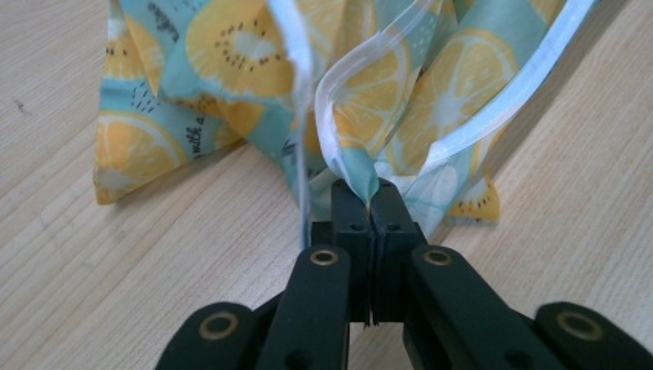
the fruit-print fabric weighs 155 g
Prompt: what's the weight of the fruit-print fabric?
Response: The fruit-print fabric weighs 155 g.

Prompt: Find the depth of the cloth at (370,85). Use millimetres. Leave out the unit.
Response: 104

Prompt: how far is the spot at (462,131) from the spot at (177,298) in real life
Use millimetres. Leave out the unit.
Response: 114

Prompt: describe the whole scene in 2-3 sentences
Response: A crumpled teal fabric item with a yellow citrus and kiwi slice print and white trim lies on a light wood-grain surface. A black two-jaw gripper reaches in from the bottom of the frame with its jaws closed on the edge of the fabric. Nothing else is on the visible part of the surface.

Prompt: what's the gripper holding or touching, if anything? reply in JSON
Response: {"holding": "patterned fabric item with white edging"}

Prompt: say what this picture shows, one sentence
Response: A black gripper is pinching the white-trimmed edge of a teal fabric item printed with yellow fruit slices, on a light wood-grain surface.

Prompt: What's the distance from my viewpoint to the spot at (462,131) in millimetres? Leave out the unit.
Response: 101

Prompt: How far does the spot at (107,14) sit from the cloth at (370,85) in millimetres? Leave out the unit.
Response: 180

